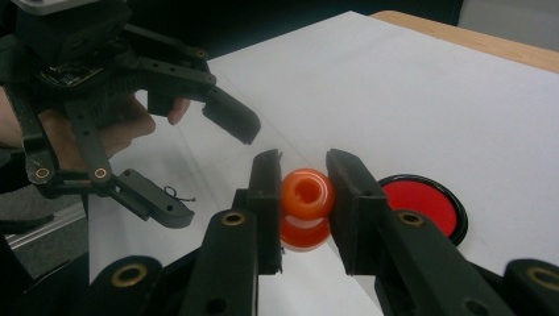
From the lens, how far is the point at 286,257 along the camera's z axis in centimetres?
20.5

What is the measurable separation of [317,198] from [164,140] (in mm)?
284

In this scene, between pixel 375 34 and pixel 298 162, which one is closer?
pixel 298 162

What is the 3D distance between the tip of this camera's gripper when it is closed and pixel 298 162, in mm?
161

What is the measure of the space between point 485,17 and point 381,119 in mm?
1594

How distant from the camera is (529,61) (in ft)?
1.218

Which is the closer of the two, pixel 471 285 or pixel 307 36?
pixel 471 285

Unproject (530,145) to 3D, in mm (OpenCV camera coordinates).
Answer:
(220, -11, 248)

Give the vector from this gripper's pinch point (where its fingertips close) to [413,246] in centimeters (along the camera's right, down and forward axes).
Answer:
(1.9, 1.2, -5.4)

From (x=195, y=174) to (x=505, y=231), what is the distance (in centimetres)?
25.5

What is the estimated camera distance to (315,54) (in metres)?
0.432

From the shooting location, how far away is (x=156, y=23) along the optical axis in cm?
44.1

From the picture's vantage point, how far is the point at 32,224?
112.4 cm

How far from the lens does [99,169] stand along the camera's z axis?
0.139m

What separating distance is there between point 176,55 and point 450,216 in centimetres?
21.4

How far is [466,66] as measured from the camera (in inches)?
13.91

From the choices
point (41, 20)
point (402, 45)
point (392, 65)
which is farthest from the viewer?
point (402, 45)

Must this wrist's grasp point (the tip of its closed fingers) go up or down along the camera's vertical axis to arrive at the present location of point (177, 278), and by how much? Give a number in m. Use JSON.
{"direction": "down", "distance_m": 0.020}

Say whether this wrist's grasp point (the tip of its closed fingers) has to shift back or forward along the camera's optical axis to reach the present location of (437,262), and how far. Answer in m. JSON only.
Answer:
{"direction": "back", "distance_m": 0.059}

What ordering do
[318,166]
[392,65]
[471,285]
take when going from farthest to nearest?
[392,65]
[318,166]
[471,285]

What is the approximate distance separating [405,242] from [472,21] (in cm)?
187.7

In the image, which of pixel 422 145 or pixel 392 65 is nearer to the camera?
pixel 422 145

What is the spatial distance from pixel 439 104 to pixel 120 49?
301 millimetres

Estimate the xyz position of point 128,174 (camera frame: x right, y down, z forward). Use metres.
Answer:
(-0.078, 0.009, 0.148)

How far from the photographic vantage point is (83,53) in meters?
0.145

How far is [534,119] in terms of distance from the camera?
0.271m

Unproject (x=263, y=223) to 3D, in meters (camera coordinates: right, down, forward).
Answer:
(-0.004, 0.017, 0.073)
